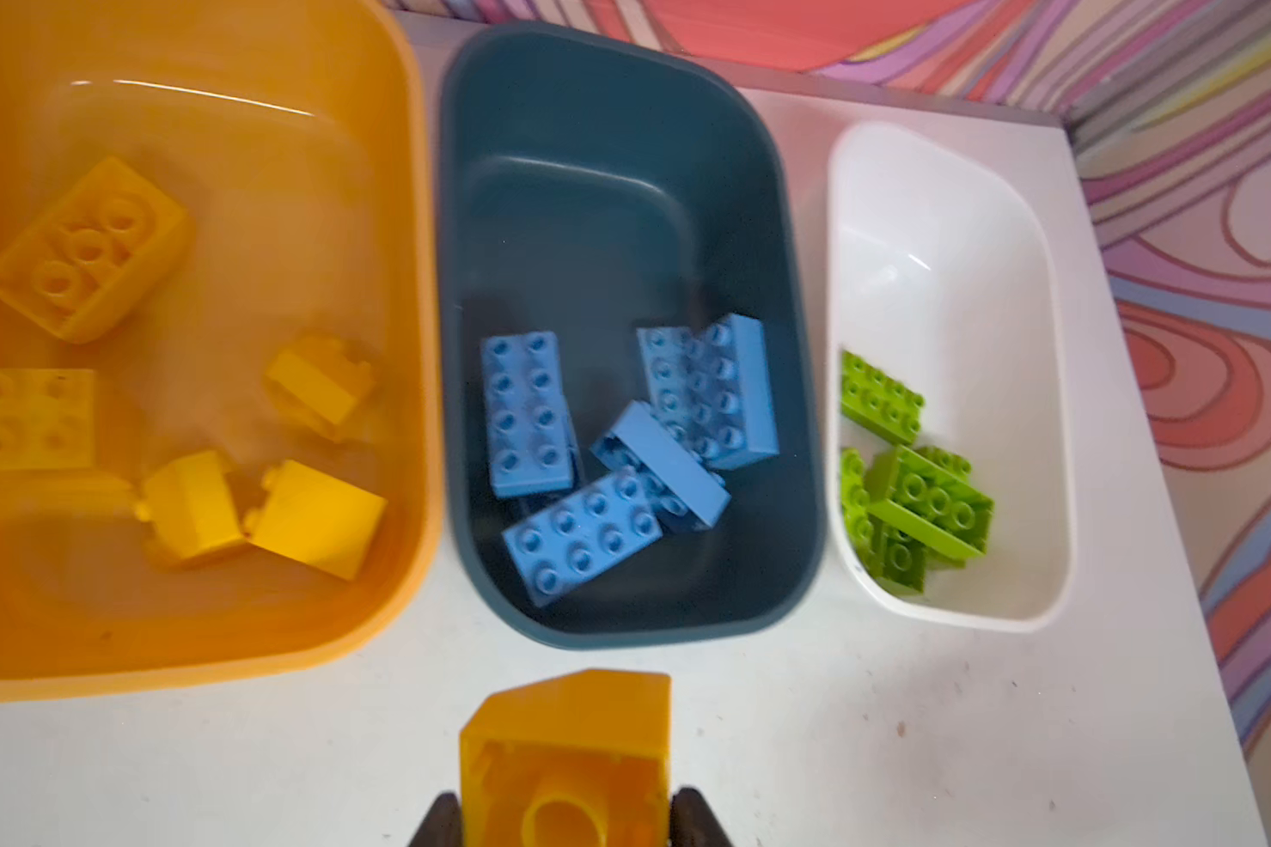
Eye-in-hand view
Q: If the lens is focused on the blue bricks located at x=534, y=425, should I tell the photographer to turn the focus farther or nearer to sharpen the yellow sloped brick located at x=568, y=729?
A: nearer
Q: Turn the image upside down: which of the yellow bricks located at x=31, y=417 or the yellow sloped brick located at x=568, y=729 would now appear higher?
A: the yellow sloped brick
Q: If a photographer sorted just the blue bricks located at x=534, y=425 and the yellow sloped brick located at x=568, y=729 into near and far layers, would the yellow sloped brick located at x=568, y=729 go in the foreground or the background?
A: the foreground
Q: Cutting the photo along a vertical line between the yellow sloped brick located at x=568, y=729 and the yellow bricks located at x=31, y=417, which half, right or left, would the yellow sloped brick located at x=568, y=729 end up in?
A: right
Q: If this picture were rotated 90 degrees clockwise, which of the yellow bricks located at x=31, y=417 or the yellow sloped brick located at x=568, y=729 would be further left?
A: the yellow sloped brick
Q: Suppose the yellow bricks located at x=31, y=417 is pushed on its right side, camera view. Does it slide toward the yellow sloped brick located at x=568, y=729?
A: no
